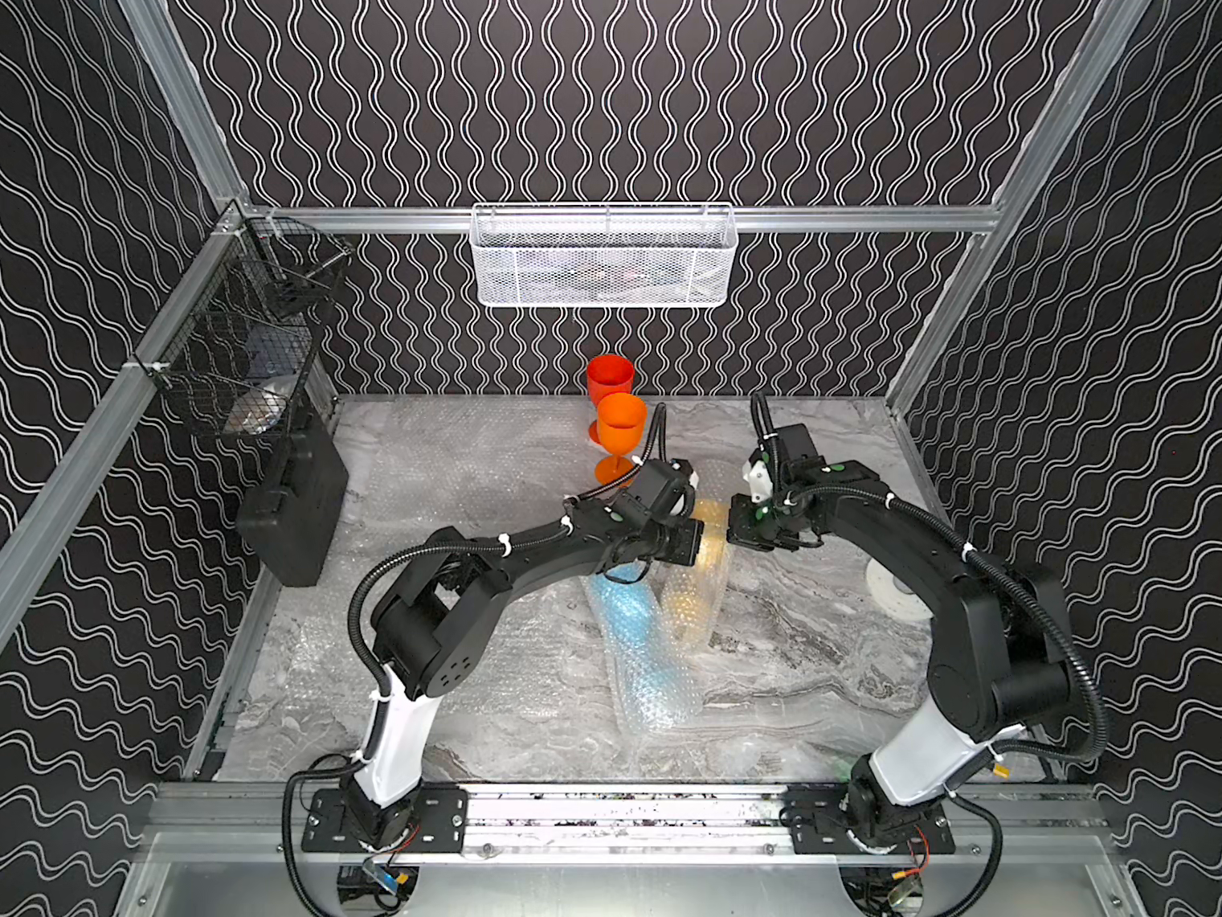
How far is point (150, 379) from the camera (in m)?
0.713
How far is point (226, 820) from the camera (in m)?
0.774
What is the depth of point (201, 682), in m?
0.882
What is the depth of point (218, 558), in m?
0.922
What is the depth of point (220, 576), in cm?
91.4
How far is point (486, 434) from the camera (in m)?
1.164
